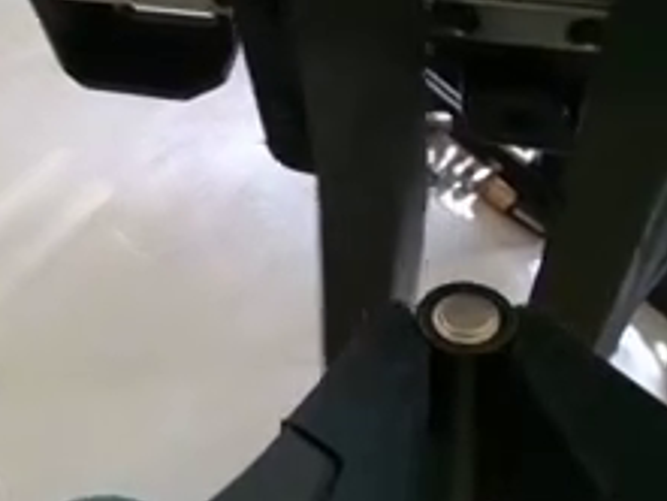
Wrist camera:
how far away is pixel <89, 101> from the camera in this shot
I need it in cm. Its depth is about 44.4 cm.
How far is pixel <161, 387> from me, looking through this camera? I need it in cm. It's 36.8 cm away.
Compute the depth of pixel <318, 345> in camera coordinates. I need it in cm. About 43.1 cm from the camera.
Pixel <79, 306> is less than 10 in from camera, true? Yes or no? no
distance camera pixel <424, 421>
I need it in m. Roughly 0.079 m.
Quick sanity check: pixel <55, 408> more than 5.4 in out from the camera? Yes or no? yes
